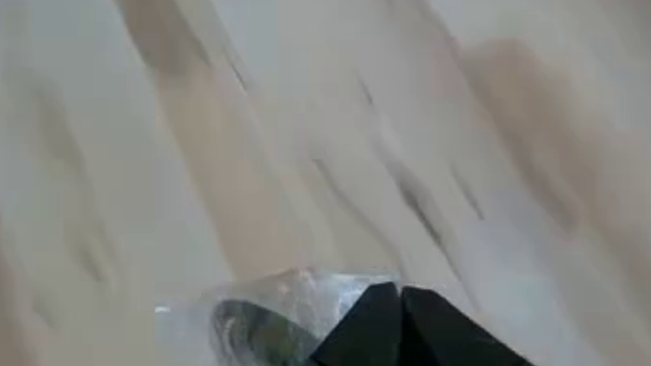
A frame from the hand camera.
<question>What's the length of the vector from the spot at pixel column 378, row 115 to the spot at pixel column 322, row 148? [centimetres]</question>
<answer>2.8 centimetres</answer>
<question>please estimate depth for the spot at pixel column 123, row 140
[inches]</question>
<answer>The spot at pixel column 123, row 140 sits about 11.3 inches away.</answer>
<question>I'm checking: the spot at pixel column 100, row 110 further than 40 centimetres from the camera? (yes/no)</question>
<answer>No</answer>
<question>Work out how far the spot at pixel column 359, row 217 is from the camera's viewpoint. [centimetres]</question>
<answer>Somewhere near 25.3 centimetres.</answer>
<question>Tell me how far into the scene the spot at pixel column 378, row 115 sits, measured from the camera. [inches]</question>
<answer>It's roughly 10.6 inches from the lens.</answer>
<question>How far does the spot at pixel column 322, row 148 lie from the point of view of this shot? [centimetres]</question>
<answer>Roughly 26.8 centimetres.</answer>
